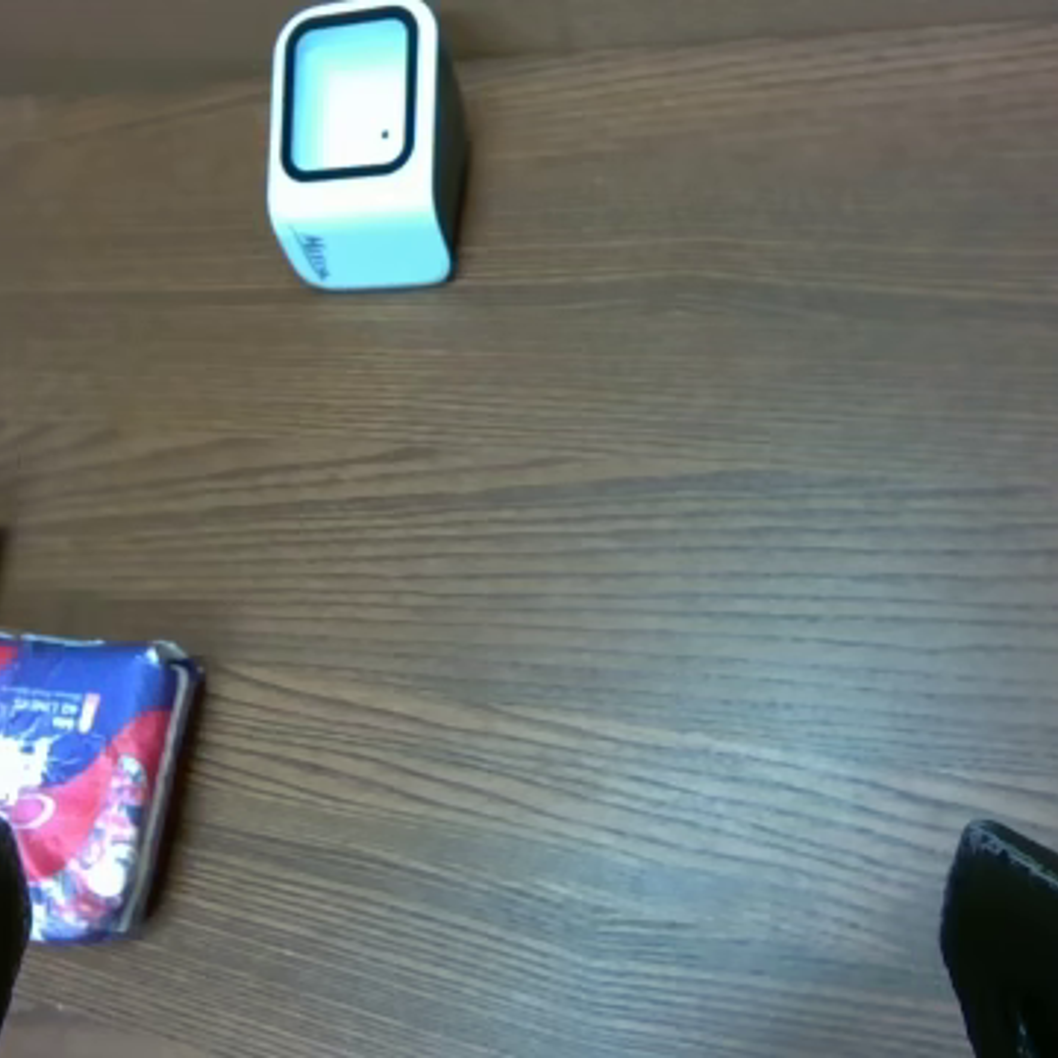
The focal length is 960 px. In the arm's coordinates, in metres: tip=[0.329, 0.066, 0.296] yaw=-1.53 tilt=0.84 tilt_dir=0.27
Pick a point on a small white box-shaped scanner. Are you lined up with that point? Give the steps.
Small white box-shaped scanner: pixel (365, 163)
Where the gripper would land if it went straight down: (676, 896)
Offset right in the picture ≈ -0.121 m
Offset up in the picture ≈ 0.334 m
Picture right, in the arm's axes = (cos(yaw), sin(yaw)) = (cos(-1.53), sin(-1.53)) = (0.041, -0.999)
Picture up, in the arm's axes = (-sin(yaw), cos(yaw)) = (0.999, 0.041)
Move = offset right * picture right + offset up * picture up = -0.121 * (0.041, -0.999) + 0.334 * (0.999, 0.041) = (0.329, 0.135) m
New position = tip + move = (0.329, 0.066) + (0.329, 0.135) = (0.658, 0.201) m
Distance to move = sqrt(0.329^2 + 0.135^2) = 0.356 m
Lined up (within 0.02 m)? 0.356 >= 0.02, so no
